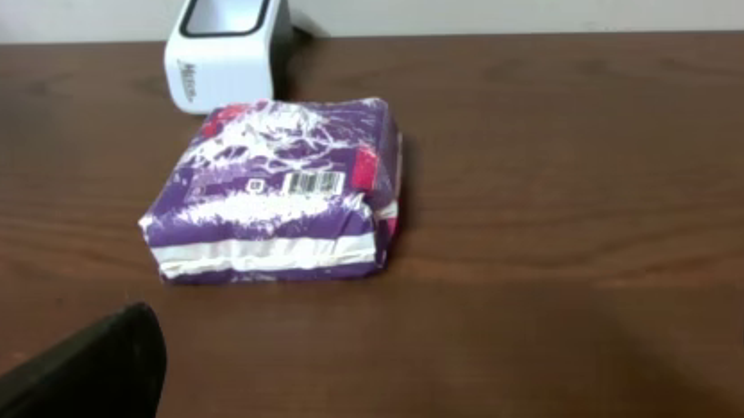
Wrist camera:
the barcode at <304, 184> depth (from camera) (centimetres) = 31
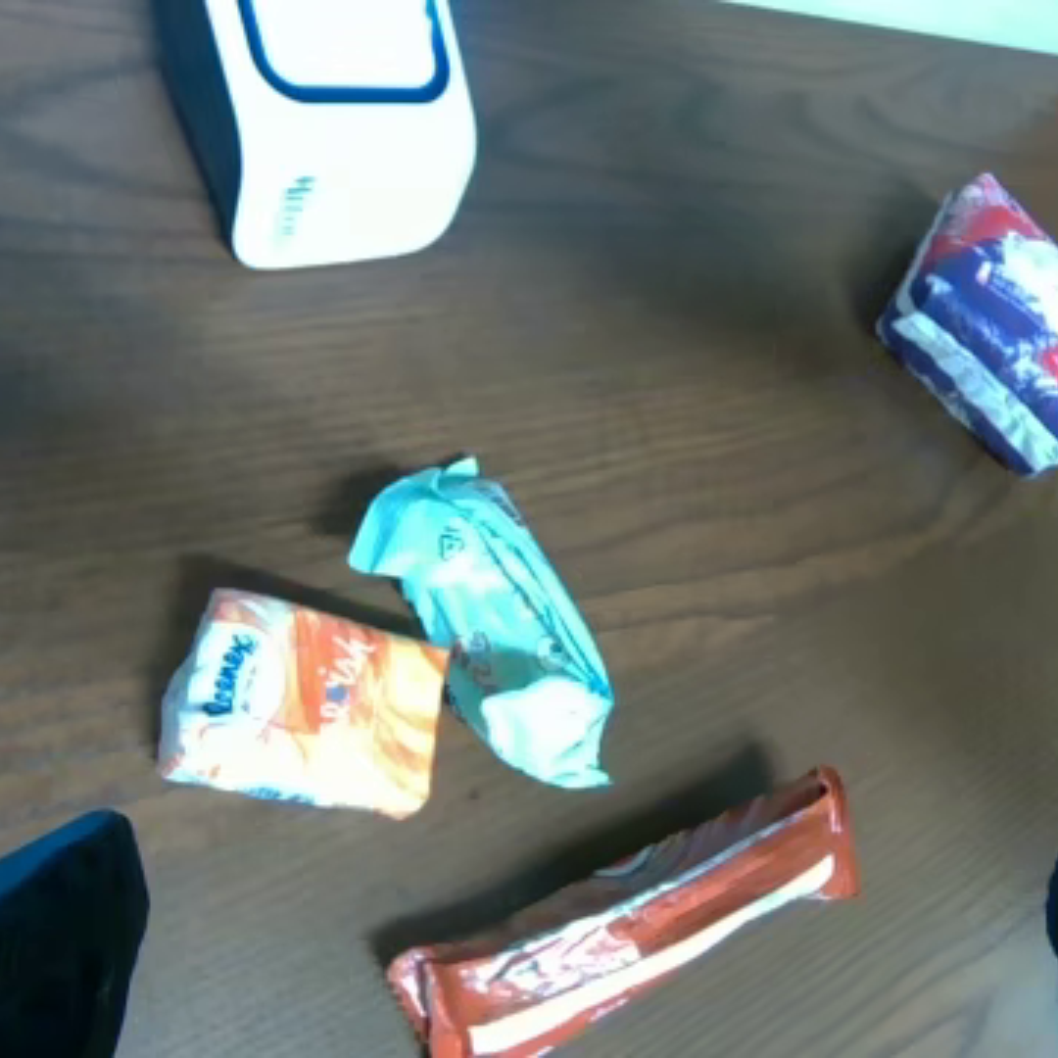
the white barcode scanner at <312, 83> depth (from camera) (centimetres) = 31
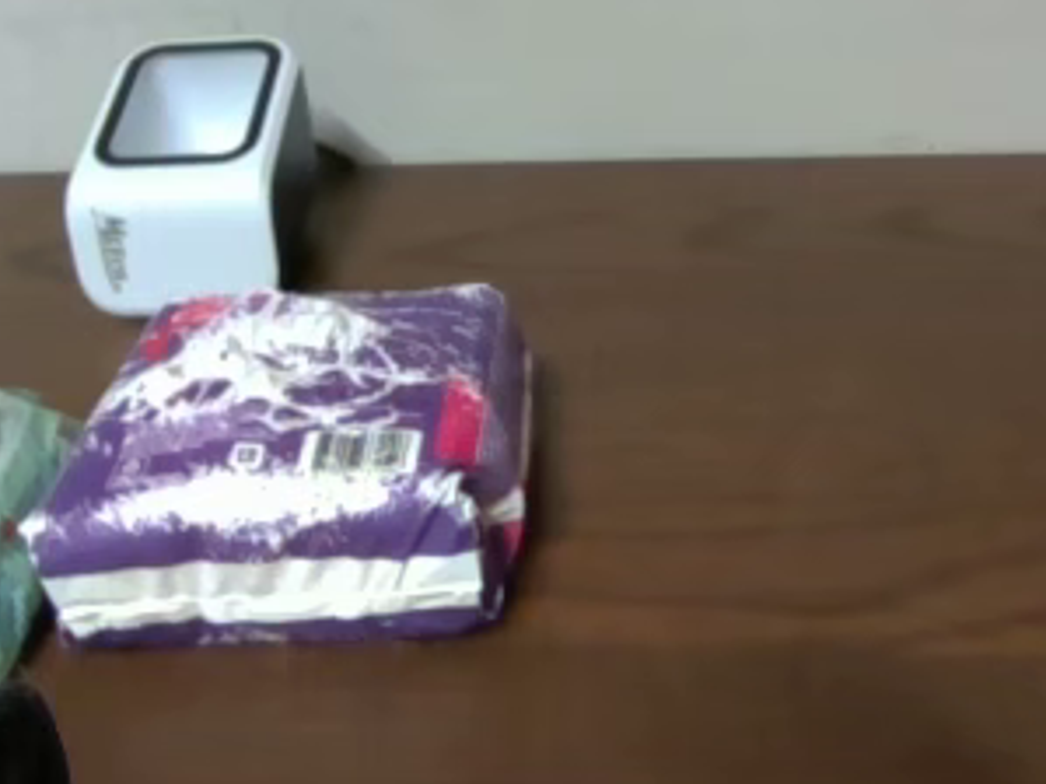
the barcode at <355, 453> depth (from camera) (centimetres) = 31
